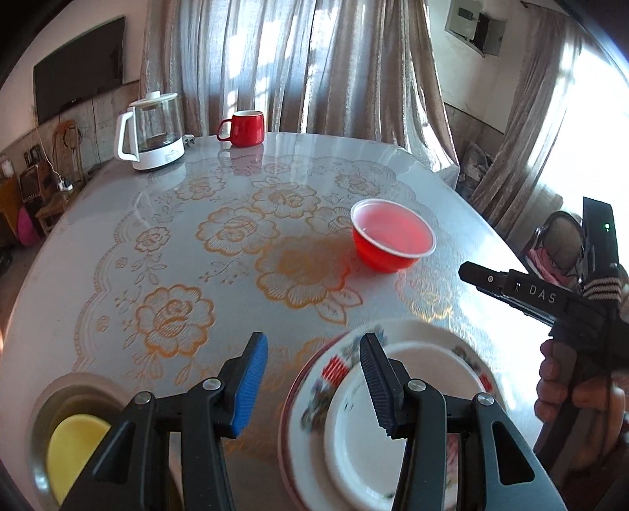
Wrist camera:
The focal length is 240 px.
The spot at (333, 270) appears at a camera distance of 294 millimetres.
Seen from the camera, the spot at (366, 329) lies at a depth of 196 millimetres.
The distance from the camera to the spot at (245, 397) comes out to 78 millimetres.
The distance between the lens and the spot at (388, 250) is 250 millimetres.
